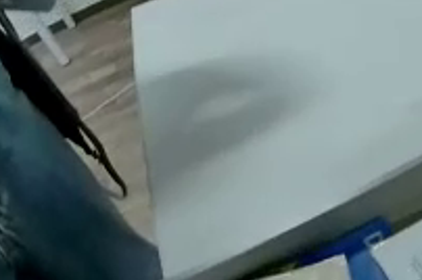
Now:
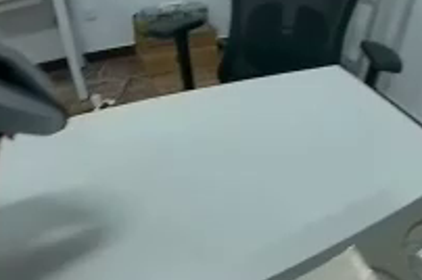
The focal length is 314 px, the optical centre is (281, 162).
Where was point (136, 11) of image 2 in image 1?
out of view
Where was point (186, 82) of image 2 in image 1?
out of view
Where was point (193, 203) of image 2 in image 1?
[382, 38]
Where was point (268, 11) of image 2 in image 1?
out of view
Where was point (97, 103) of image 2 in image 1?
hidden
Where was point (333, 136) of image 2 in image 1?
out of view
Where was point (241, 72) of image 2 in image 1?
out of view
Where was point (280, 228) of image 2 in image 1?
out of view
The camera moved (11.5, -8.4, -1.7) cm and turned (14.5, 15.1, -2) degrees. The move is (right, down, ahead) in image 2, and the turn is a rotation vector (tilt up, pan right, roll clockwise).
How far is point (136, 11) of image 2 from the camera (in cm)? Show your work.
Same point in image 1: out of view, so can't triangulate
Depth by eye ≈ 210.1 cm
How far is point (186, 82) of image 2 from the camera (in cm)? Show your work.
Same point in image 1: out of view, so can't triangulate
Depth by eye ≈ 99.7 cm
